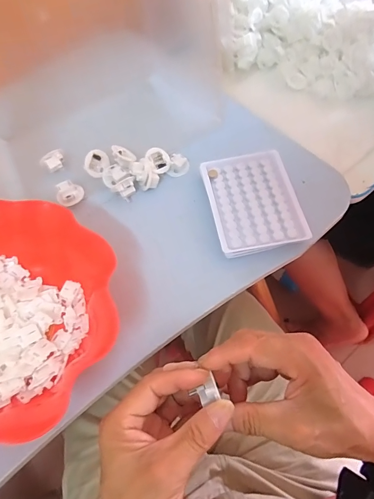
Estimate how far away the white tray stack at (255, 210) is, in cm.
41.1
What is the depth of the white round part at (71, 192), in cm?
42.0
